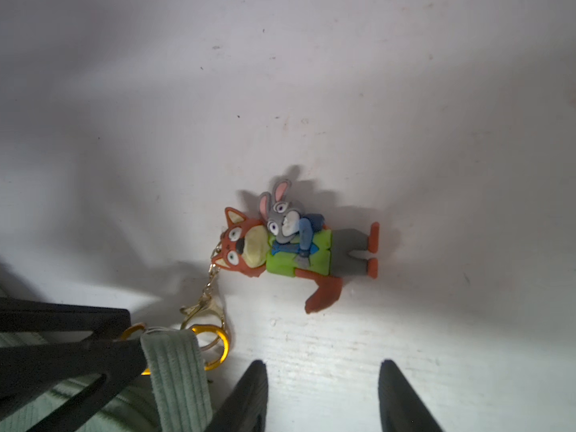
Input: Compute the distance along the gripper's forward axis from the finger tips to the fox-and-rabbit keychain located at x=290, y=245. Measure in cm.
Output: 3.8 cm
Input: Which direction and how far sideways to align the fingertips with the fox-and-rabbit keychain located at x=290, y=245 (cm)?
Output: 1.4 cm left
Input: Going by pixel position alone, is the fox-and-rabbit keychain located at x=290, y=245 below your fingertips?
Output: no
